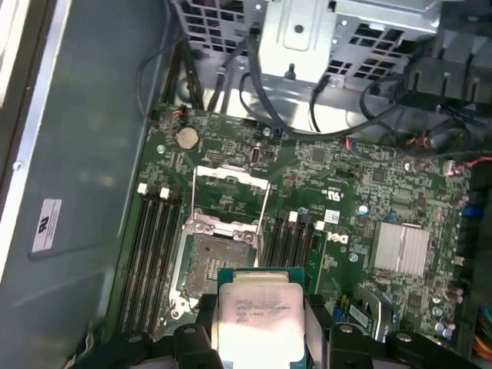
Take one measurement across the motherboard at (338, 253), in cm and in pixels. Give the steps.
Actual size ~ 30.2 cm
Edge pixels: (128, 218), (452, 273)
Size in pixels = sqrt((452 - 128)**2 + (273 - 218)**2) = 329 px
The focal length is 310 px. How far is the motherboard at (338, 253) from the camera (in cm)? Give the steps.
Distance = focal length * actual size / size in pixels = 310 * 30.2 / 329 = 28.5 cm
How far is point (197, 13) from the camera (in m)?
0.245
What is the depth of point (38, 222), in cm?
16.7
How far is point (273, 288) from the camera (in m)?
0.158
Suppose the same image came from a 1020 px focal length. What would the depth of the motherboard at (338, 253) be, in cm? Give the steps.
Distance = focal length * actual size / size in pixels = 1020 * 30.2 / 329 = 93.6 cm
